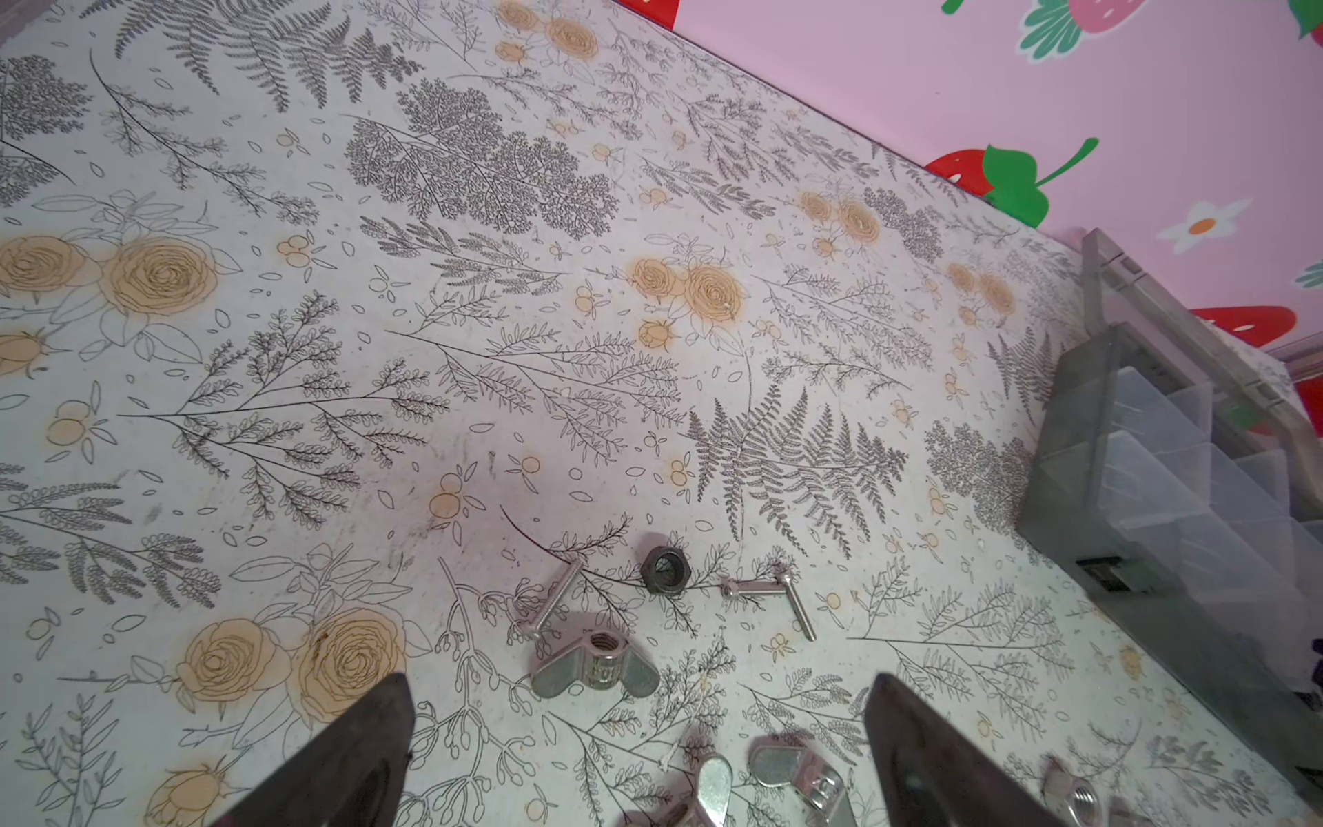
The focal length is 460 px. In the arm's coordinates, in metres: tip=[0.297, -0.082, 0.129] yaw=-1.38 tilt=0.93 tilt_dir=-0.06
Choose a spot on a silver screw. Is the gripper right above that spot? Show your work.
Silver screw: pixel (530, 627)
Where the gripper would land: (561, 671)
Error right in the picture ≈ -0.013 m
Error up in the picture ≈ 0.016 m
Picture right, in the arm's axes = (cos(yaw), sin(yaw)) = (cos(-1.38), sin(-1.38)) = (0.190, -0.982)
Picture up, in the arm's axes = (-sin(yaw), cos(yaw)) = (0.982, 0.190)
Move = error right × picture right + error up × picture up = -0.013 × (0.190, -0.982) + 0.016 × (0.982, 0.190) = (0.013, 0.016) m
New position = tip + move = (0.297, -0.082) + (0.013, 0.016) = (0.310, -0.066) m
Length of the move = √(0.013² + 0.016²) = 0.021 m
Lined up (within 0.02 m)? 0.021 ≥ 0.02, so no
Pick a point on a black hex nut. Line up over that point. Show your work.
Black hex nut: pixel (668, 570)
Where the gripper would land: (561, 671)
Error right in the picture ≈ 0.051 m
Error up in the picture ≈ 0.041 m
Picture right, in the arm's axes = (cos(yaw), sin(yaw)) = (cos(-1.38), sin(-1.38)) = (0.190, -0.982)
Picture up, in the arm's axes = (-sin(yaw), cos(yaw)) = (0.982, 0.190)
Move = error right × picture right + error up × picture up = 0.051 × (0.190, -0.982) + 0.041 × (0.982, 0.190) = (0.050, -0.042) m
New position = tip + move = (0.297, -0.082) + (0.050, -0.042) = (0.347, -0.124) m
Length of the move = √(0.050² + (-0.042)²) = 0.065 m
Lined up before moving (within 0.02 m)? 0.065 ≥ 0.02, so no
